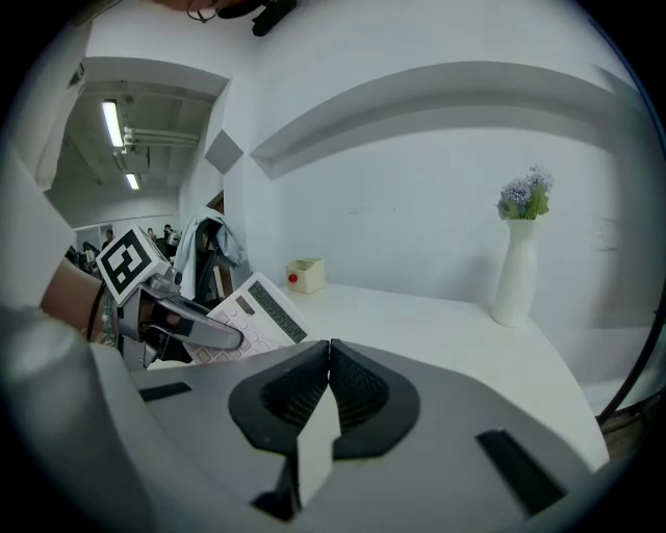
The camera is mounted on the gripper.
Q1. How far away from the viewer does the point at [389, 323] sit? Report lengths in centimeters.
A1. about 34.3 cm

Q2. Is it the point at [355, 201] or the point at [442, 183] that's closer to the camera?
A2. the point at [442, 183]

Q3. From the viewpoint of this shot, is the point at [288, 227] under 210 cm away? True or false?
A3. true

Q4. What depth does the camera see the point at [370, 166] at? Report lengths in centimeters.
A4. about 55.2 cm

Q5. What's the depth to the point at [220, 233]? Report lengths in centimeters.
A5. about 56.5 cm

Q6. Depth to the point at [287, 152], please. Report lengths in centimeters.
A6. about 78.9 cm

